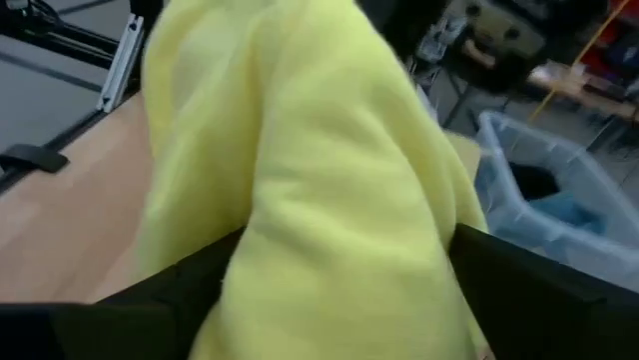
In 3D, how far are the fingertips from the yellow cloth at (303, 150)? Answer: roughly 4.5 centimetres
